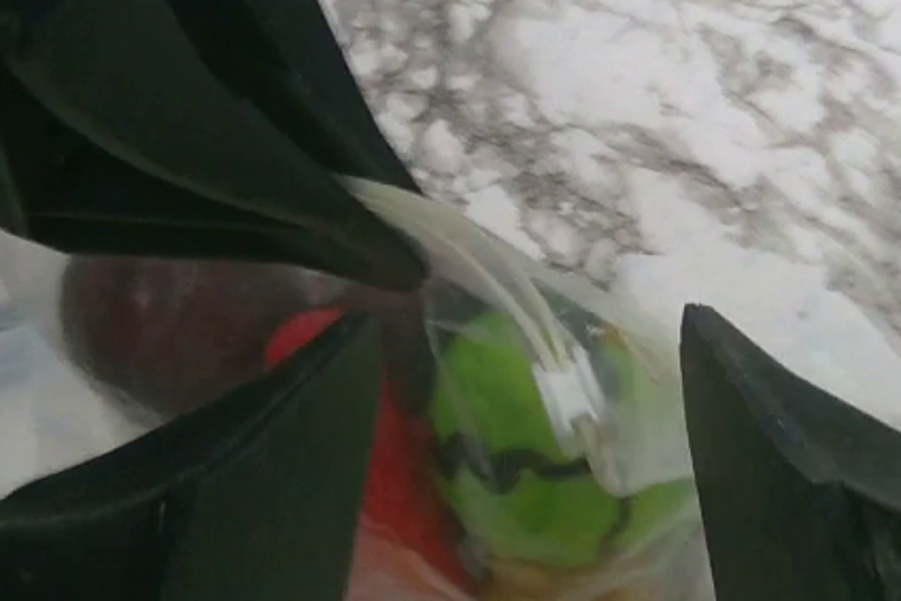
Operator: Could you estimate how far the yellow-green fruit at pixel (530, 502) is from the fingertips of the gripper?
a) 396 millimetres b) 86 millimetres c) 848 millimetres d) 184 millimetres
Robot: b
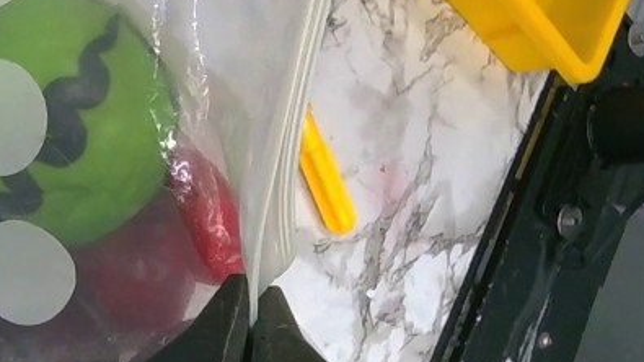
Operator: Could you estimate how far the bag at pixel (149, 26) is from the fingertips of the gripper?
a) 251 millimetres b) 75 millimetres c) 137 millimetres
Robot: b
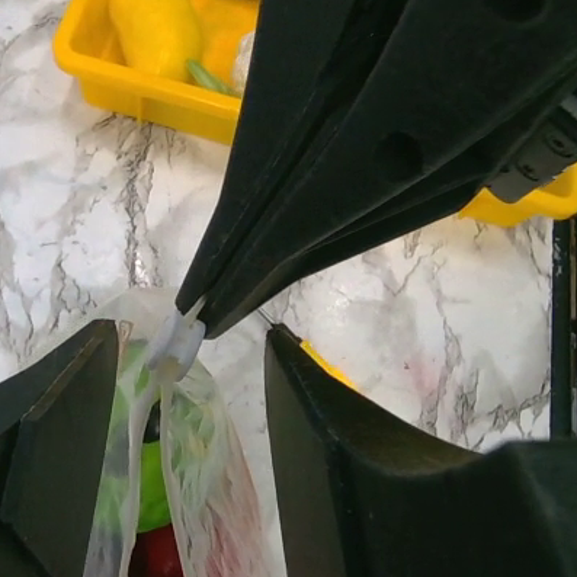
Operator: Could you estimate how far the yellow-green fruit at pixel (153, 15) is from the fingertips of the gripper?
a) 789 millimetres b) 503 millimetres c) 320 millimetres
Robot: c
